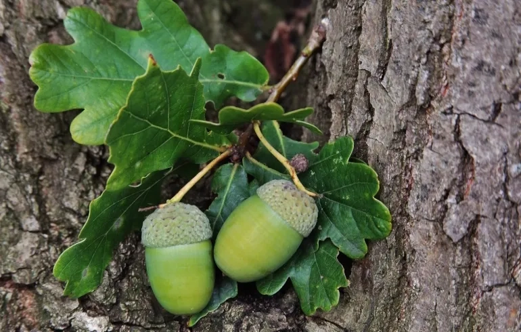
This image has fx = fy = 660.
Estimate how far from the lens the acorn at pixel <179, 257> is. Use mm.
about 168 mm
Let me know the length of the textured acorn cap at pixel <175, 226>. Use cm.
about 1.8 cm
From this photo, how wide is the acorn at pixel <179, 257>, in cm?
about 1.7 cm
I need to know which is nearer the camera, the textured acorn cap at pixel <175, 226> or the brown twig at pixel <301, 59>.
the textured acorn cap
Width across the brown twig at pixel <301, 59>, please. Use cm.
about 0.3 cm
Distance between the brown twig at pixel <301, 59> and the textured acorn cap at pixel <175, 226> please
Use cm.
about 7.2 cm
